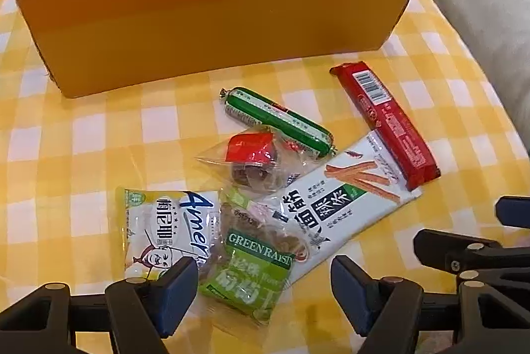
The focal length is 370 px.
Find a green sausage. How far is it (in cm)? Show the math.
Location: (279, 122)
Edge pixels: (220, 93), (335, 150)
Size in the image = √((335 − 220)² + (150 − 93)²) = 128 px
True size ≈ 9.6 cm
Distance = focal length × true size ÷ size in the image = 370 × 9.6 ÷ 128 = 27.8 cm
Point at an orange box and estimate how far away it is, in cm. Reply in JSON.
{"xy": [222, 16], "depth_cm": 24.3}
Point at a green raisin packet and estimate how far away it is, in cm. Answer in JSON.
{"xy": [247, 271], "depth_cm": 20.4}
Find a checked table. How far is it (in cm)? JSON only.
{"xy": [13, 122], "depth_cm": 25.4}
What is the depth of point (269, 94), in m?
0.29
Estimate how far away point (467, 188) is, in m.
0.28
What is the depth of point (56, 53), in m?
0.22
